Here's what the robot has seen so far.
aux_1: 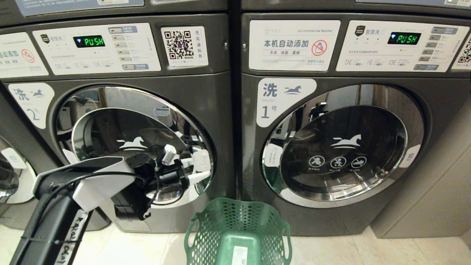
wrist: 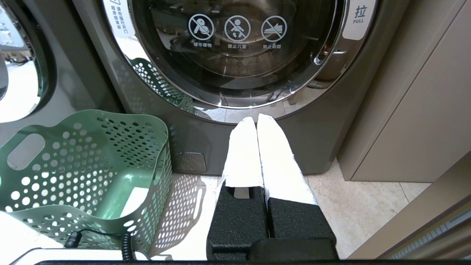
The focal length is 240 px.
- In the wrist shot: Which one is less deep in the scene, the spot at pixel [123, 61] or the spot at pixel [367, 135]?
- the spot at pixel [123, 61]
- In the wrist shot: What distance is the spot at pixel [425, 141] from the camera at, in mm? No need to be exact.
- roughly 696 mm
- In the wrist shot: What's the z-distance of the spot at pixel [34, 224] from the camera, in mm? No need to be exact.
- roughly 542 mm
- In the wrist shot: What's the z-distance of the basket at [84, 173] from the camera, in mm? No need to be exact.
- roughly 731 mm
